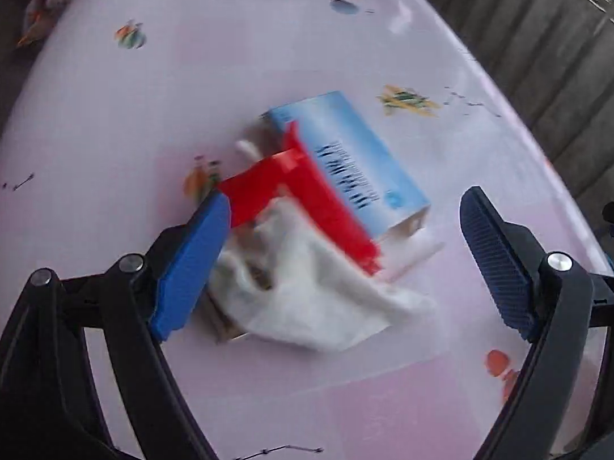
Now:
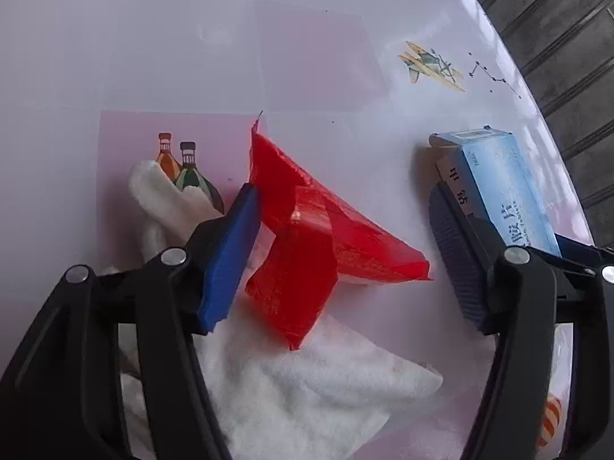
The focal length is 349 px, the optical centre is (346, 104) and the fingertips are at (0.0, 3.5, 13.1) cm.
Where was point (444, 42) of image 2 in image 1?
[423, 81]
